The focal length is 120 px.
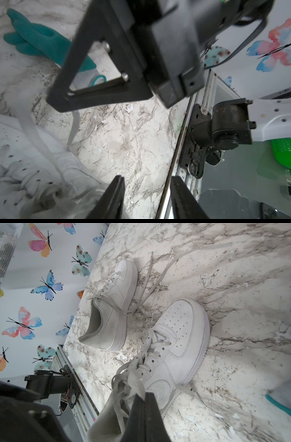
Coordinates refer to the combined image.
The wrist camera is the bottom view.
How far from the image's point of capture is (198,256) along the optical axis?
0.281 m

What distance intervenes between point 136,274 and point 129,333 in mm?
182

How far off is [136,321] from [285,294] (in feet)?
0.943

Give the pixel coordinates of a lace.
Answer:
(135, 384)

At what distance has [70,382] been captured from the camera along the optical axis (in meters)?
0.483

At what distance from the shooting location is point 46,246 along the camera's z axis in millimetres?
564

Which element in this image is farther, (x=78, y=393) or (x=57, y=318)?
(x=57, y=318)

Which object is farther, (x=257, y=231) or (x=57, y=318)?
(x=57, y=318)

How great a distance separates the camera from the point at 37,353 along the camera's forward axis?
64.4cm

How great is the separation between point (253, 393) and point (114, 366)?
312mm

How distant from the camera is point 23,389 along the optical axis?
0.386ft

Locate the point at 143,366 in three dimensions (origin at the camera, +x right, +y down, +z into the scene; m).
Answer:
(-0.004, 0.049, 0.190)

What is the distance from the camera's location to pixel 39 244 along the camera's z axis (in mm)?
545

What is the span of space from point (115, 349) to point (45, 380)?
288 millimetres

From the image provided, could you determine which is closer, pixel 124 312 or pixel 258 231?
pixel 258 231

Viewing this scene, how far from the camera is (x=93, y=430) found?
0.197 metres

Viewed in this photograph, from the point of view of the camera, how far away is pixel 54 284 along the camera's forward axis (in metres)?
0.620

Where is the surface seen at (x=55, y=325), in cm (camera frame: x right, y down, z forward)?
(-51.0, -3.9, 67.3)
